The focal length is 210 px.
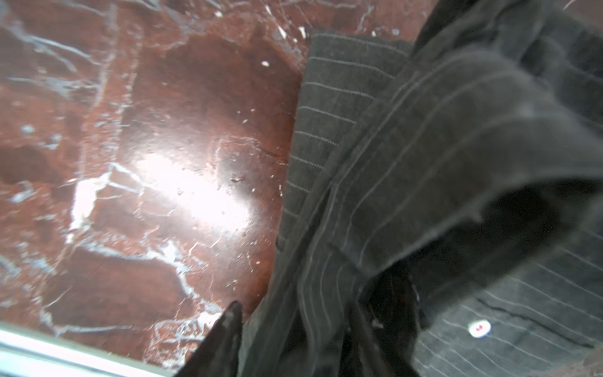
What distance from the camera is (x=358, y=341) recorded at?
0.080 metres

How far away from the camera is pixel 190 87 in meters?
0.118

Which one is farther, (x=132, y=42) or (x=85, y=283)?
(x=85, y=283)

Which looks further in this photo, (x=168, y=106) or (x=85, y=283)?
(x=85, y=283)

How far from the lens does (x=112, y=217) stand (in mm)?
136

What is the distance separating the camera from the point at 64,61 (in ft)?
0.351

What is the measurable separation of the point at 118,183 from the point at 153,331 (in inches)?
4.70

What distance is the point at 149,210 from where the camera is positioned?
5.44 inches

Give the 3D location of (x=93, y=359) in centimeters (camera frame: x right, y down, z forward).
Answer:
(-16.3, 13.0, 17.2)

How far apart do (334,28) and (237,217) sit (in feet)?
0.407

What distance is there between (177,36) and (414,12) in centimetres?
13.1

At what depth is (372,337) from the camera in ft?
0.231

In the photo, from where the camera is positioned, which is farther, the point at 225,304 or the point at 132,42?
the point at 225,304

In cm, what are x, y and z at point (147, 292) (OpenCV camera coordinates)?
(-11.0, 7.2, 15.9)

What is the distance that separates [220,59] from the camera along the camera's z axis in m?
0.116

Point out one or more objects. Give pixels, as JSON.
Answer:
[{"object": "striped cloth", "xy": [424, 130]}]

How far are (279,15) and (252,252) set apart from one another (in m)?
0.141

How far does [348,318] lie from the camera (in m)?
0.085
